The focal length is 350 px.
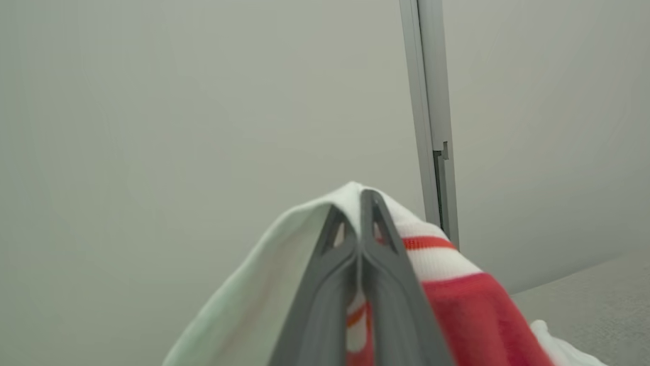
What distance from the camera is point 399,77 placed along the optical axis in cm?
55.8

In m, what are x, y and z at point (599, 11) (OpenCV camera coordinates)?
(0.491, -0.309, 0.555)

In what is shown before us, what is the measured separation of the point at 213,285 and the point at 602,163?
790mm

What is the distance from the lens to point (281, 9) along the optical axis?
1.672ft

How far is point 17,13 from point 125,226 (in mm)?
317

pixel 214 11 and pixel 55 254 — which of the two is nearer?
pixel 214 11

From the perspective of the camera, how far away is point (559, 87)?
0.59 m

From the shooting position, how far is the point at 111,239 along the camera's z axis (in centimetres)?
57.6

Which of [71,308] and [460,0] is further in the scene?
[71,308]

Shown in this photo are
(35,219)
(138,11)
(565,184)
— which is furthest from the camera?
(565,184)

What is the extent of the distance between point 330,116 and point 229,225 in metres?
0.24

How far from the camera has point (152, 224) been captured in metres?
0.58

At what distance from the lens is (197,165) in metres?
0.56

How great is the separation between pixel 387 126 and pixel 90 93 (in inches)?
17.21

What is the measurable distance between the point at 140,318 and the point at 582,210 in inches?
34.48

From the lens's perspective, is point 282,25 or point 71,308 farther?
point 71,308

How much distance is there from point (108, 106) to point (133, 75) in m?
0.06

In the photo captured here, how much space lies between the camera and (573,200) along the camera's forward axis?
66.3 cm

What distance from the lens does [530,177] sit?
0.64m

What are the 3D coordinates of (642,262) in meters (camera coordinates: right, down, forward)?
(0.410, 0.104, 0.396)

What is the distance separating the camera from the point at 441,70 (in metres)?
0.56

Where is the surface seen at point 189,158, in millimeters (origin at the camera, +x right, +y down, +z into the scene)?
(-205, -37, 554)

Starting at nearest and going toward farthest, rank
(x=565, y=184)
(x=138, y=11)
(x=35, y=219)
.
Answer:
(x=138, y=11) < (x=35, y=219) < (x=565, y=184)
